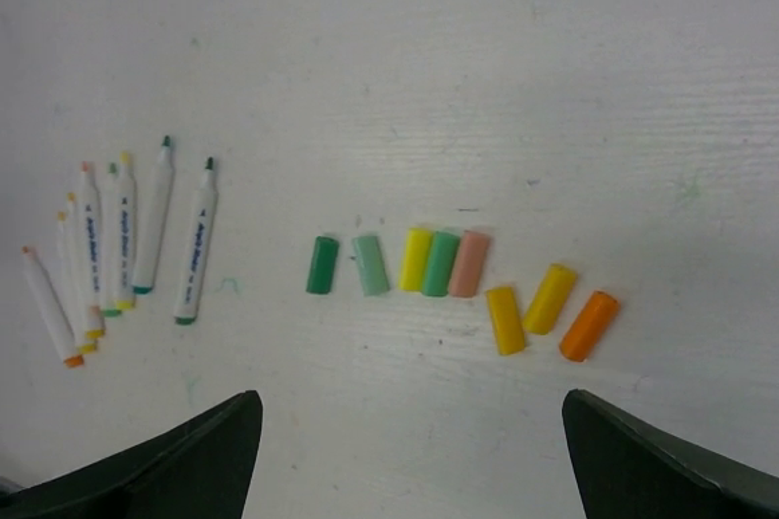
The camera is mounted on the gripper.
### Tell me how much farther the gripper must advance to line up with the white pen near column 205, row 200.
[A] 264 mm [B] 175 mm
B

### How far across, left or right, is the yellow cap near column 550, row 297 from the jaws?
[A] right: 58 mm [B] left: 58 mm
A

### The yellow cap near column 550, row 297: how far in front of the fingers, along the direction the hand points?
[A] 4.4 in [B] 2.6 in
B

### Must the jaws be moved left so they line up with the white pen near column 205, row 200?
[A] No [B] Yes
B

